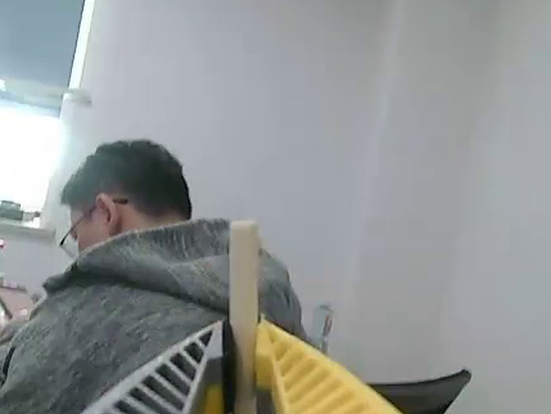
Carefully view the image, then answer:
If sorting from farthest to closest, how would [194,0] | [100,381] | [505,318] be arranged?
1. [194,0]
2. [505,318]
3. [100,381]

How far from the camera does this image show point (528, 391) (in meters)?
1.275

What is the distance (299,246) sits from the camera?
77.72 inches

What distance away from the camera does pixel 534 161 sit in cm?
142.9

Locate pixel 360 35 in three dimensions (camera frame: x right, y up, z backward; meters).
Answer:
(0.288, 0.582, -2.015)

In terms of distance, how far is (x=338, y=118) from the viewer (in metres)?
2.002

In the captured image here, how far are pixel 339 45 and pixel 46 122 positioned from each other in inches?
39.60

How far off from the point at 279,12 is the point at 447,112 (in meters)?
0.655

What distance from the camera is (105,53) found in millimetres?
1895

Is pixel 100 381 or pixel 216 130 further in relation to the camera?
pixel 216 130

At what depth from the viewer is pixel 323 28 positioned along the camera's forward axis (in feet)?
6.560

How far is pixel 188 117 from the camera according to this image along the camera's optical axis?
1934 mm

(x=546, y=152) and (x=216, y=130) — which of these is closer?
(x=546, y=152)

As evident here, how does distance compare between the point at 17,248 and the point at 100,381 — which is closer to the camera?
the point at 100,381

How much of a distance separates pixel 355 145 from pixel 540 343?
939 millimetres

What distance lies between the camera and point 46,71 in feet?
6.168

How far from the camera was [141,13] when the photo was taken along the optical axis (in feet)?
6.279

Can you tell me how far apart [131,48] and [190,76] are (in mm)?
206

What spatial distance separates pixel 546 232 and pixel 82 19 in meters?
1.497

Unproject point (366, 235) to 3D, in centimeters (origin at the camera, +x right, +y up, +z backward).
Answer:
(29.8, -9.5, -190.3)

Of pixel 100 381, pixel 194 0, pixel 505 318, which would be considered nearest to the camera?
pixel 100 381

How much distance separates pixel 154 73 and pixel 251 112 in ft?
1.102

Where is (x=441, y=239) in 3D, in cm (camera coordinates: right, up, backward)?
(48.0, -9.5, -169.5)
